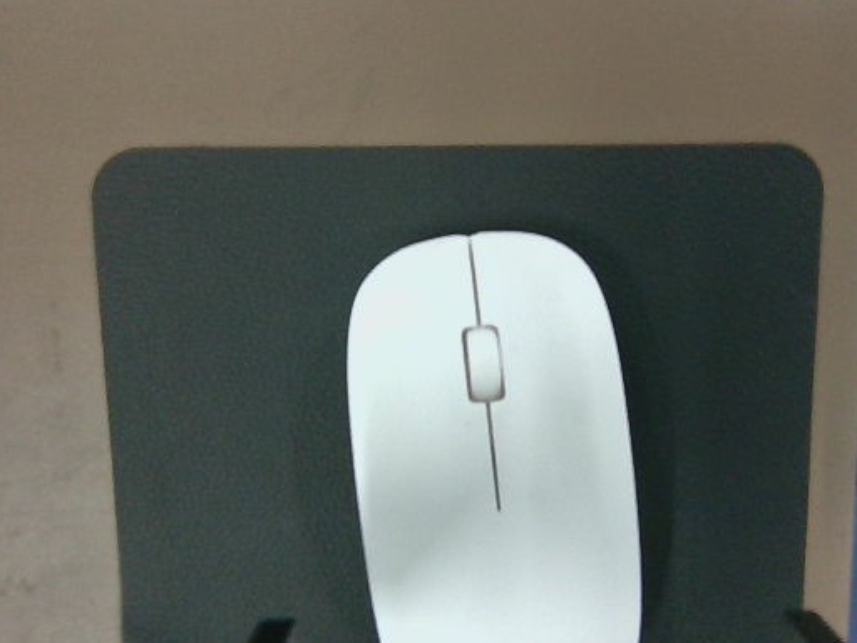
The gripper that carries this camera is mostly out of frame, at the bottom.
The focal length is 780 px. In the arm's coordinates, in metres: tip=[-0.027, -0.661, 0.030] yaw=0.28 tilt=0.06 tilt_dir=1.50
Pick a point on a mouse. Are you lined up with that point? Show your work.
Mouse: at (491, 469)
Where the gripper would land: (529, 618)
Error right in the image ~ -0.008 m
Error up in the image ~ 0.034 m
Image right, in the arm's axes = (cos(yaw), sin(yaw)) = (cos(0.28), sin(0.28)) = (0.961, 0.276)
Image up, in the arm's axes = (-sin(yaw), cos(yaw)) = (-0.276, 0.961)
Move = error right * image right + error up * image up = -0.008 * (0.961, 0.276) + 0.034 * (-0.276, 0.961) = (-0.017, 0.030) m
Goal = tip + move = (-0.027, -0.661) + (-0.017, 0.030) = (-0.044, -0.631) m
Distance to move = sqrt((-0.017)**2 + 0.030**2) = 0.034 m
Lined up (within 0.02 m)? 0.034 >= 0.02, so no
